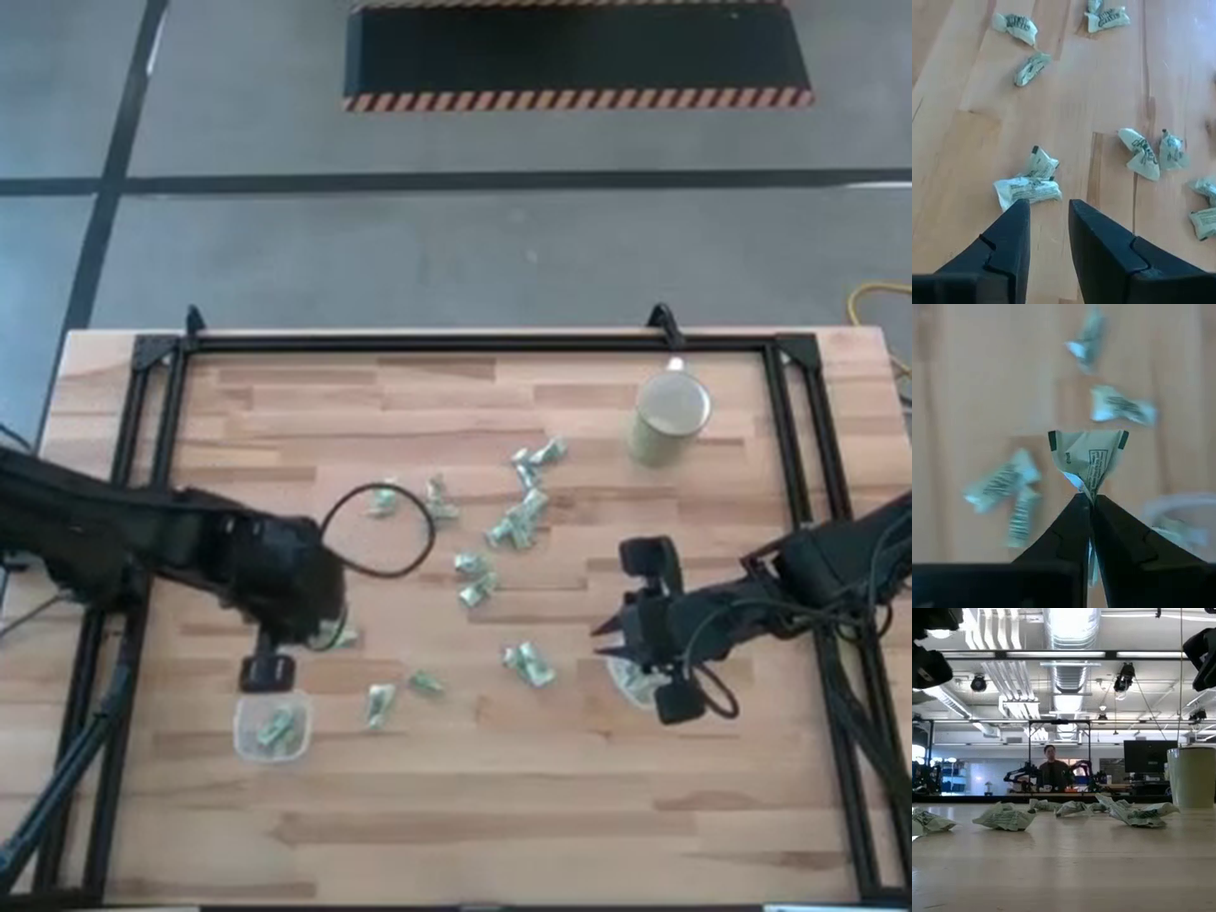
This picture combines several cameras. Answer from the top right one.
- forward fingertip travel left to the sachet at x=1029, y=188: 12.3 cm.
